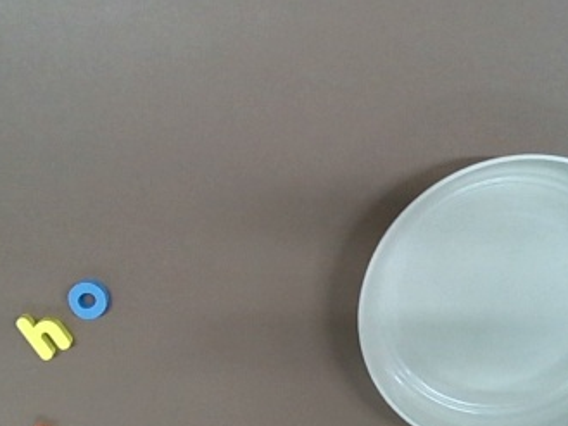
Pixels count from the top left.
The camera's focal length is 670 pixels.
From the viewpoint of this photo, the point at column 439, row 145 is 42.0 cm away.
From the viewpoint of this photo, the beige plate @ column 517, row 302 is 43.9 cm away.
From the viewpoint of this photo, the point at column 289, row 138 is 41.6 cm away.
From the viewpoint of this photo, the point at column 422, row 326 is 44.0 cm away.
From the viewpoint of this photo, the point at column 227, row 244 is 43.0 cm away.
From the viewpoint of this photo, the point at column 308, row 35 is 40.3 cm away.
